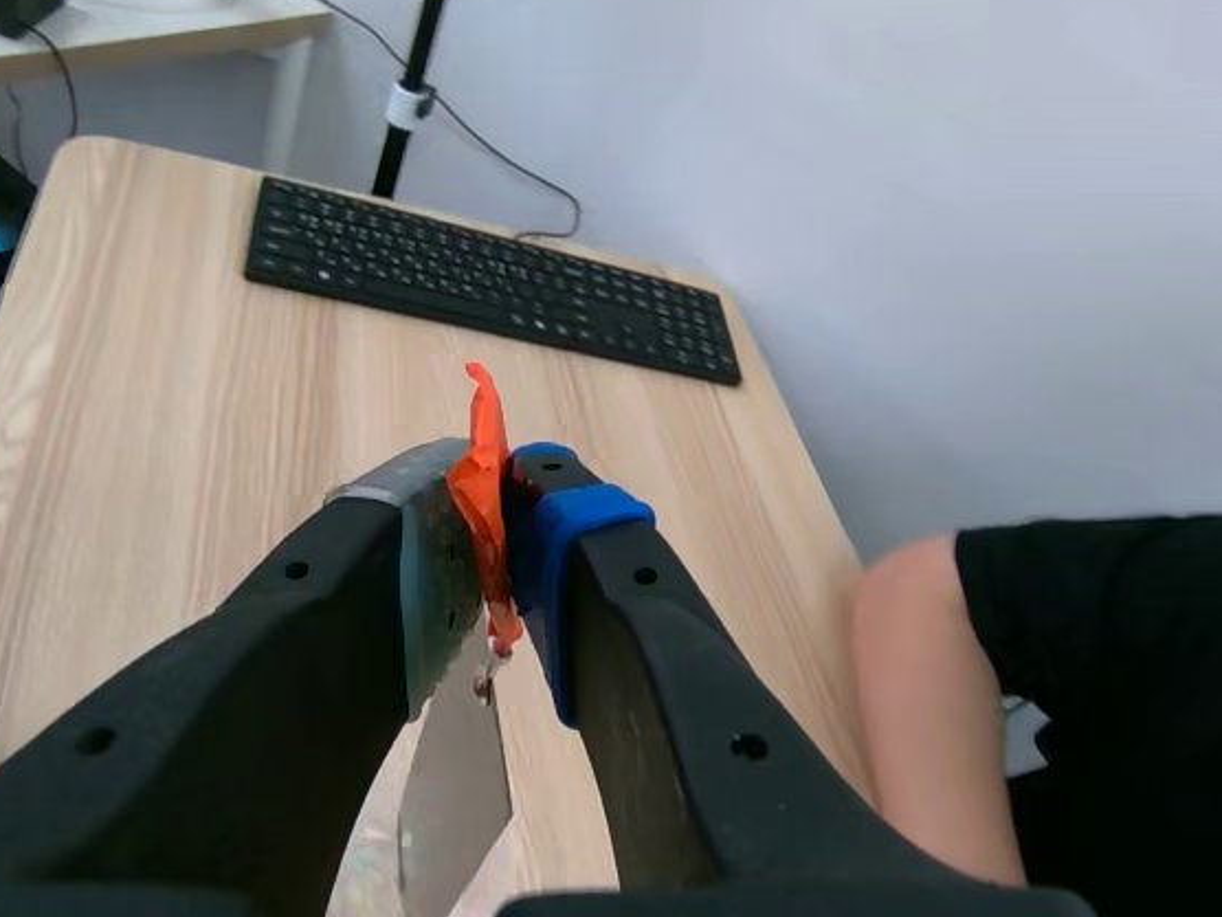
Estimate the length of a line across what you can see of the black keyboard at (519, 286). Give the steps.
Physical size ≈ 40.9 cm
Edge pixels: (254, 227), (728, 333)
Apparent size = sqrt((728 - 254)^2 + (333 - 227)^2) = 486 px
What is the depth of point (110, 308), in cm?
54.3
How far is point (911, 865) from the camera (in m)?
0.06
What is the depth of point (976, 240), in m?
0.73
